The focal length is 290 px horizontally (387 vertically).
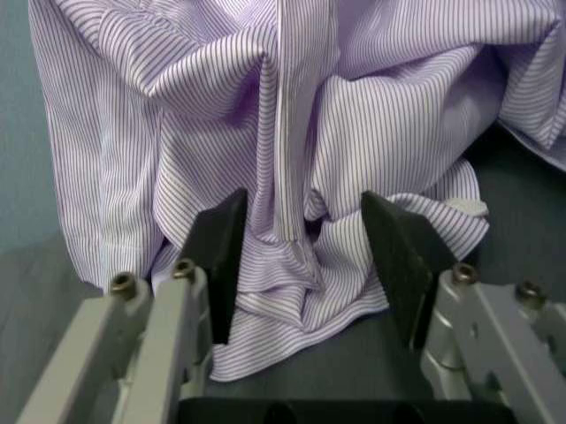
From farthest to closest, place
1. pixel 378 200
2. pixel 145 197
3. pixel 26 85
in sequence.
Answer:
pixel 26 85 → pixel 145 197 → pixel 378 200

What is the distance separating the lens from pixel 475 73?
169mm

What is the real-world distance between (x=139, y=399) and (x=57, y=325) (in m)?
0.20

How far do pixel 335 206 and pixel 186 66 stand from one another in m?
0.09

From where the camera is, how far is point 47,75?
0.574 feet

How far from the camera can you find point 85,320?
0.08 meters

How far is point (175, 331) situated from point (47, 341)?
18.6cm

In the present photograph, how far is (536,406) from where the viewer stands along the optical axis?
6.0cm

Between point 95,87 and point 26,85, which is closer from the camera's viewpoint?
point 95,87

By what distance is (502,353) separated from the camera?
0.07 m

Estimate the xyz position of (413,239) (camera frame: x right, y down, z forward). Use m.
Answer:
(0.049, 0.007, 0.104)

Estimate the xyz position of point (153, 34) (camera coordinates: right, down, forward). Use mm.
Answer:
(-58, -63, 132)

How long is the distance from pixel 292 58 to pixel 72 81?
0.466 feet

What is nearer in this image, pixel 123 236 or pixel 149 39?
pixel 149 39

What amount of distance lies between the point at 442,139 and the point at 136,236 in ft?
0.61

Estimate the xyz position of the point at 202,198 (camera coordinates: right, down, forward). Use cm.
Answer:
(-4.3, -0.7, 16.0)

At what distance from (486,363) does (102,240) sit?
0.694 feet

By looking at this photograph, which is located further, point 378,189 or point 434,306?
point 378,189

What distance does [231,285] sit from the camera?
0.349 ft

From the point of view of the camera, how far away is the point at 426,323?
0.322 feet

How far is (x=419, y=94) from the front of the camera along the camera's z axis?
14.6cm

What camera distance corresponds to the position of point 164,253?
0.624ft

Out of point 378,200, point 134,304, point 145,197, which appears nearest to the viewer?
point 134,304
